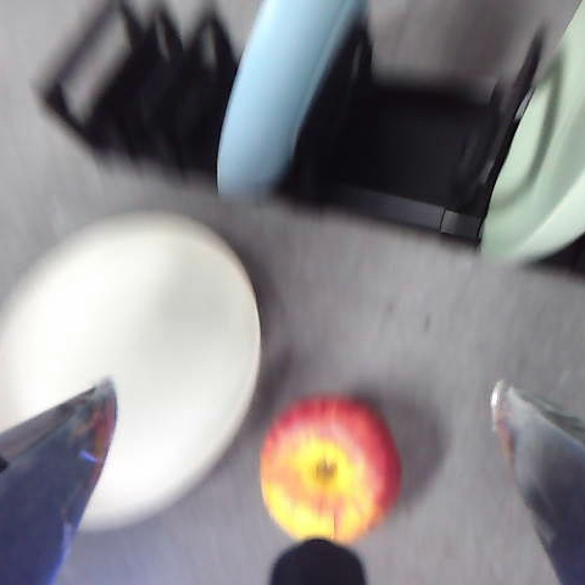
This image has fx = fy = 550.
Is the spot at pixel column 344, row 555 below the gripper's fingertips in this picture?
Yes.
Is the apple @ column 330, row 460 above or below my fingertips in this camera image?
Below.
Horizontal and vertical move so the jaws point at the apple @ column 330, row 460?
Right 0.010 m, down 0.095 m.
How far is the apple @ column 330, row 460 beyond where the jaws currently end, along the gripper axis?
0.097 m.
